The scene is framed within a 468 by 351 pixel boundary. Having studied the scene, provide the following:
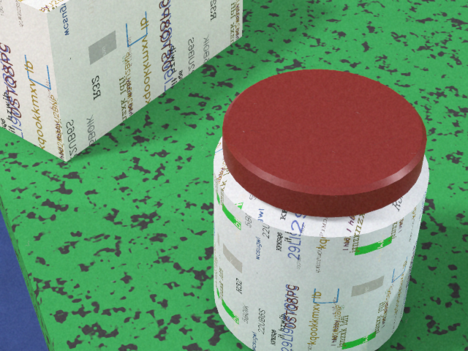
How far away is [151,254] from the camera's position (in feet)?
1.520

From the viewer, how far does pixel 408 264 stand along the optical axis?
394mm

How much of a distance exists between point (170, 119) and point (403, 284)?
0.200 meters

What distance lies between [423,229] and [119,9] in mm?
196

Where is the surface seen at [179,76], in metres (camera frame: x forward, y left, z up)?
(0.574, 0.033, 0.060)

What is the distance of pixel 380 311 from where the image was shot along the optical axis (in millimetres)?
395

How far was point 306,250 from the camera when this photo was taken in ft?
1.181

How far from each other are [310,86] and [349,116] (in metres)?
0.025

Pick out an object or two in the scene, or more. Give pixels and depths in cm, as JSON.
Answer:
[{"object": "jar", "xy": [316, 211], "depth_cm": 35.1}]

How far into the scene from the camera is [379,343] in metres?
0.411

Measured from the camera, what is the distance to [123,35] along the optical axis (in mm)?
512

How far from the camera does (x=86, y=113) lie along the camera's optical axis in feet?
1.683

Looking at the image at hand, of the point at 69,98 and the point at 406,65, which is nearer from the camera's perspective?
the point at 69,98

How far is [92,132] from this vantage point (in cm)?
52.4

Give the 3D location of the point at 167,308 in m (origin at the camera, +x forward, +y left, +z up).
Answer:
(0.437, 0.031, -0.062)

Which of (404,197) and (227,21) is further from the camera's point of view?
(227,21)

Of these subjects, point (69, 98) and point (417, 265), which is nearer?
point (417, 265)

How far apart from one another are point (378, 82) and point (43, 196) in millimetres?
195
